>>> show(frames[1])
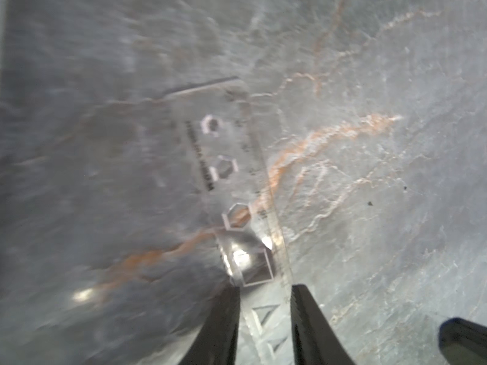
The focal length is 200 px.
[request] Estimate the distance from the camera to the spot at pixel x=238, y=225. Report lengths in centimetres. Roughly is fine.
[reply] Roughly 9 cm
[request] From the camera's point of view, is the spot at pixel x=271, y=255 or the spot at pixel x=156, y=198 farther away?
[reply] The spot at pixel x=271, y=255
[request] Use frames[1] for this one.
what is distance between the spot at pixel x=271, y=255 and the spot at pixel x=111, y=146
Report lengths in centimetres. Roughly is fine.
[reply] Roughly 8 cm
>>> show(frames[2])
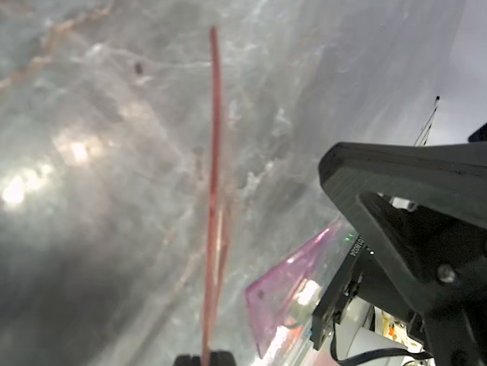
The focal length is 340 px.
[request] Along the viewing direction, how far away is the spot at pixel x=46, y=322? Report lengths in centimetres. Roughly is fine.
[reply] Roughly 7 cm
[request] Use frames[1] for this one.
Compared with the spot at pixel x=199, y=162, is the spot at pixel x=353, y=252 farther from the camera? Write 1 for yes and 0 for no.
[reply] 1
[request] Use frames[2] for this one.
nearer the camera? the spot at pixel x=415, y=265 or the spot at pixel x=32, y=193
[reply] The spot at pixel x=32, y=193
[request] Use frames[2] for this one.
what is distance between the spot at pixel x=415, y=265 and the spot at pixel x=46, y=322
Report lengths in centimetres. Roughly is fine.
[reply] Roughly 14 cm
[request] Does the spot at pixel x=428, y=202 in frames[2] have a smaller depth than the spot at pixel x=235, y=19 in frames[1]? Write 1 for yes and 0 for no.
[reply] 0
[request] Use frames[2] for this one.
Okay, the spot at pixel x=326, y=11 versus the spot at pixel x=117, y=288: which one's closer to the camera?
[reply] The spot at pixel x=117, y=288
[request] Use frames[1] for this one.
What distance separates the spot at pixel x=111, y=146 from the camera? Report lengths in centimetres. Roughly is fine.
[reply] Roughly 7 cm
